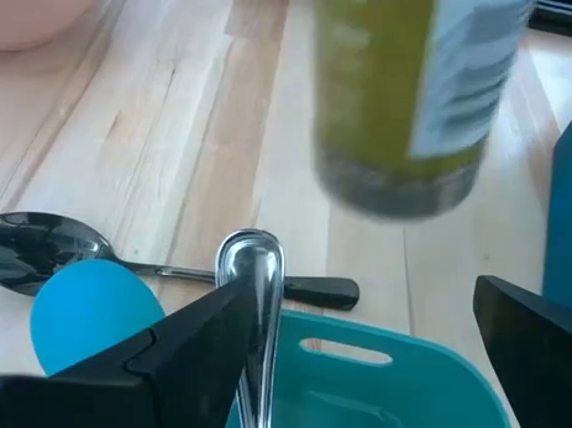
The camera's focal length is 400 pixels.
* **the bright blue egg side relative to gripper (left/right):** Left.
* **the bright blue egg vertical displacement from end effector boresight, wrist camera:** Down by 12 mm.
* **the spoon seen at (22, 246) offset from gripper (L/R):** Left by 141 mm.
